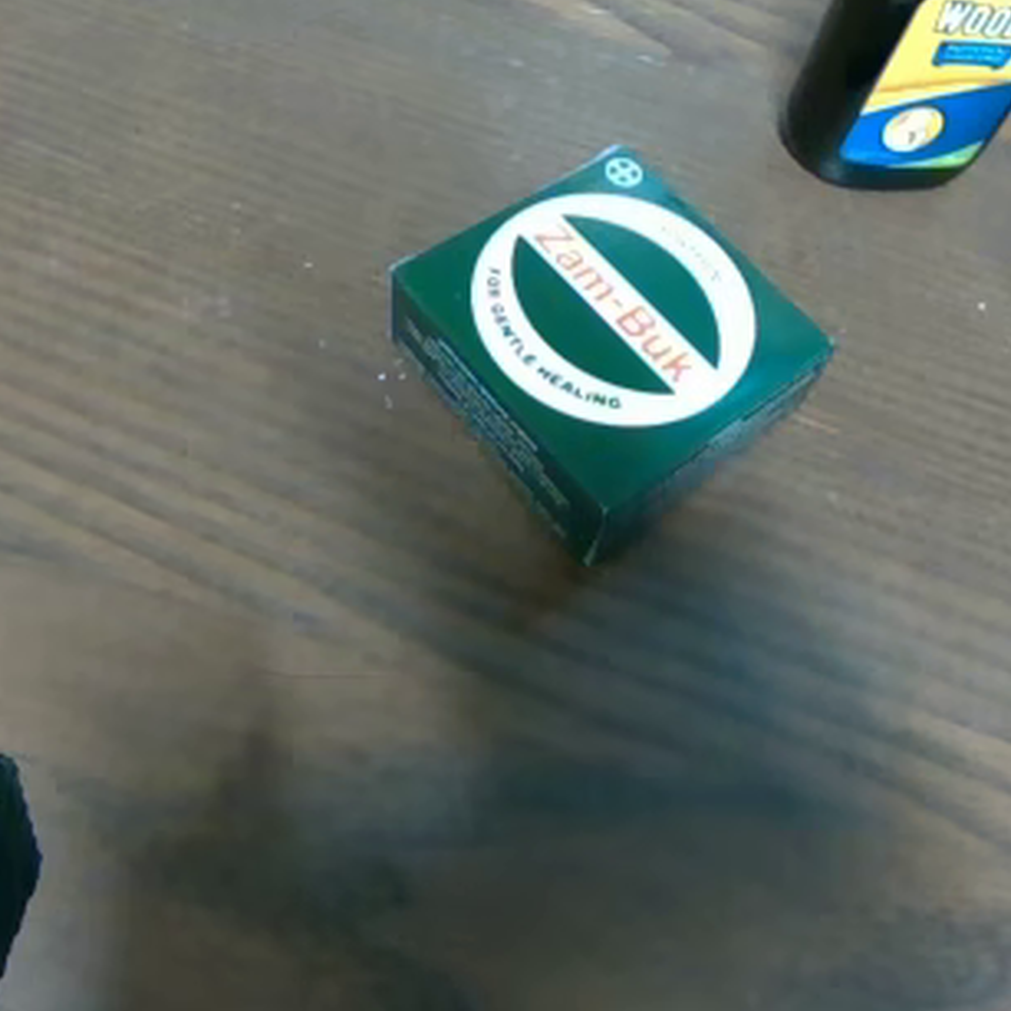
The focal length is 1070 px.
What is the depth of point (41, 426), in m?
0.21
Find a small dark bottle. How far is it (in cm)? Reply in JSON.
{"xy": [963, 8], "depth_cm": 22.5}
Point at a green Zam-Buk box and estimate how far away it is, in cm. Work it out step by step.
Pixel: (610, 347)
Edges: (505, 212), (714, 463)
Span in the image = sqrt((714 - 505)^2 + (463 - 212)^2) = 327 px
Physical span ≈ 6.6 cm
Distance from the camera = focal length * physical span / span in the image = 1070 * 6.6 / 327 = 21.6 cm
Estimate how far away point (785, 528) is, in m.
0.22
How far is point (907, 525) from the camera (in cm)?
22.2
